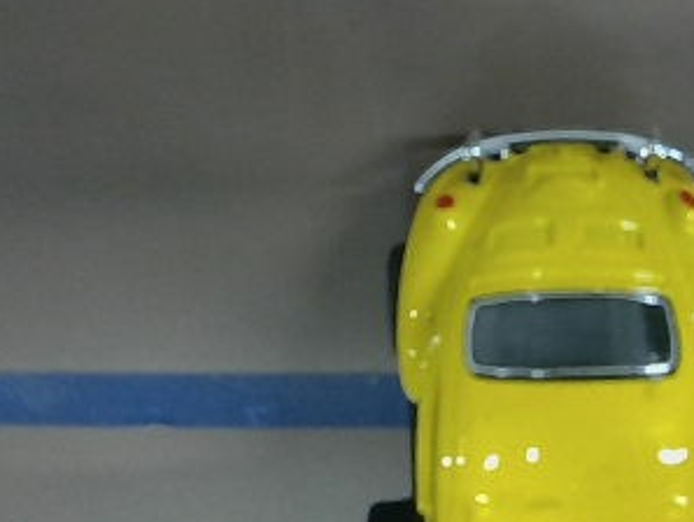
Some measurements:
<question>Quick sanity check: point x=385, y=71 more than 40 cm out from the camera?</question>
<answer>no</answer>
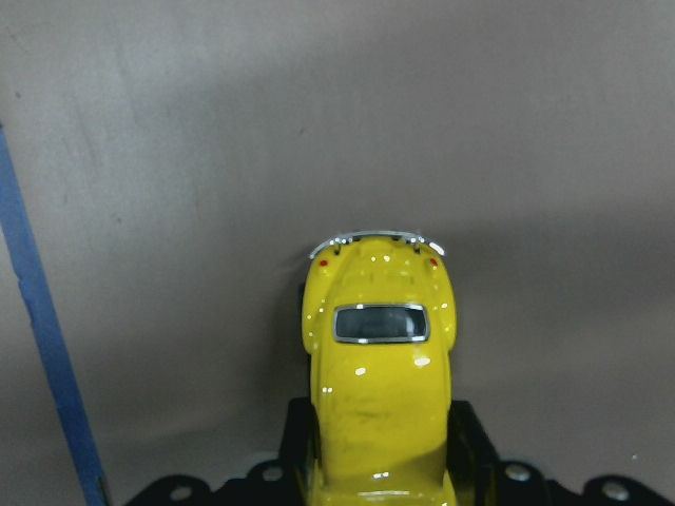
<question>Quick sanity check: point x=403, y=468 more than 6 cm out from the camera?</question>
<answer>yes</answer>
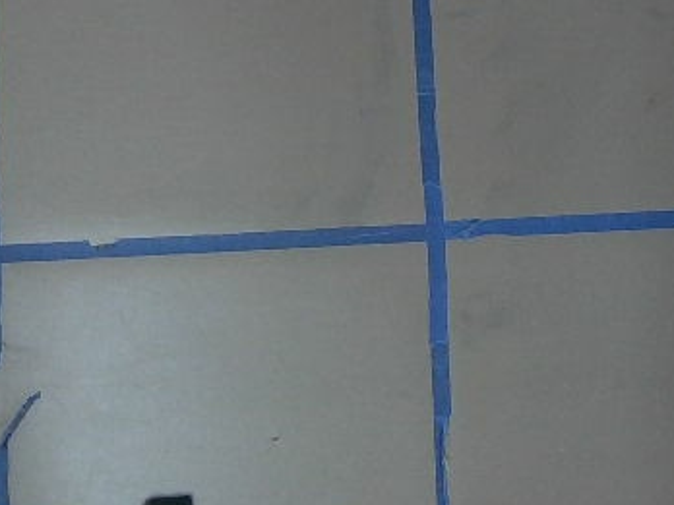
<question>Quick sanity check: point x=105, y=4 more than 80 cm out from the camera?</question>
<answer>no</answer>
